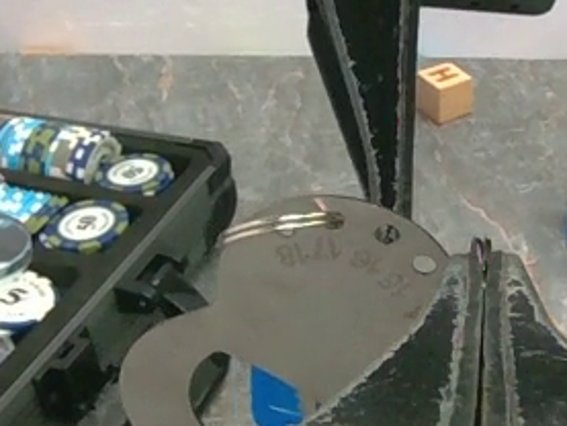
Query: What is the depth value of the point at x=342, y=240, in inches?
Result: 6.0 inches
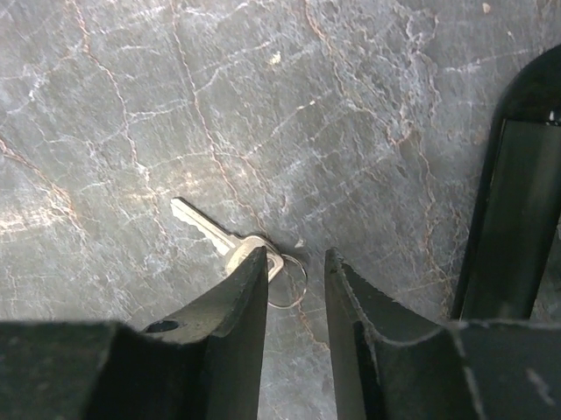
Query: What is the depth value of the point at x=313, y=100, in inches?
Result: 5.5 inches
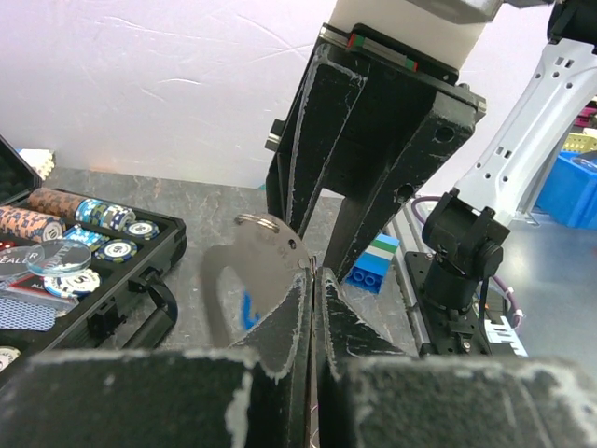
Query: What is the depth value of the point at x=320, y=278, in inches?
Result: 5.2 inches
